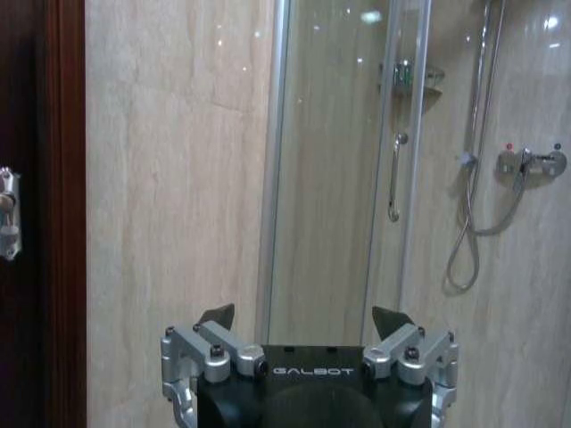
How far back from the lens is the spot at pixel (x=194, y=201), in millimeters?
around 785 millimeters
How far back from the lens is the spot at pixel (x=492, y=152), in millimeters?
around 1189 millimeters
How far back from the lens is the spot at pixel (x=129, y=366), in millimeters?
around 714 millimeters
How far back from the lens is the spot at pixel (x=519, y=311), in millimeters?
around 1107 millimeters
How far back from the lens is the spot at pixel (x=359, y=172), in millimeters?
around 733 millimeters
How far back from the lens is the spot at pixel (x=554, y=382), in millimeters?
around 1033 millimeters
